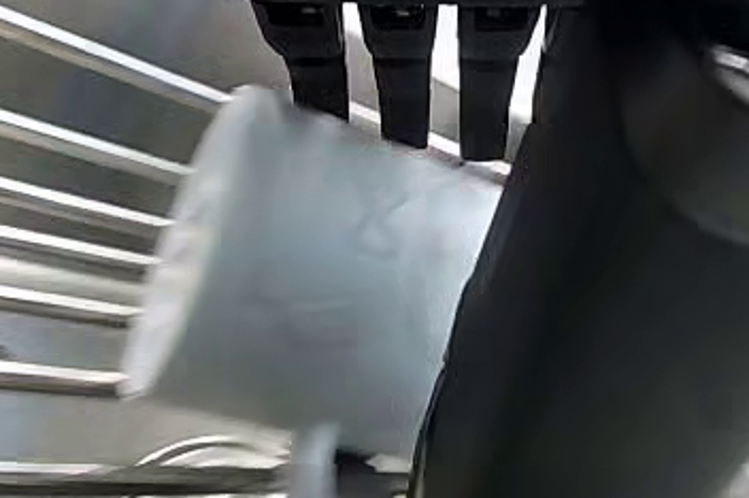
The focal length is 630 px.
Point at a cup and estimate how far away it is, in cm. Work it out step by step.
Location: (309, 286)
Endpoints: (258, 423), (358, 129)
Size in the image = √((358 − 258)² + (423 − 129)²) = 311 px
Real size ≈ 5.5 cm
Depth = focal length × real size / size in the image = 630 × 5.5 / 311 = 11.1 cm
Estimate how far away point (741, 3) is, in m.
0.05
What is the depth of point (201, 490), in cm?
13.9
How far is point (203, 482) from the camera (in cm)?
14.1
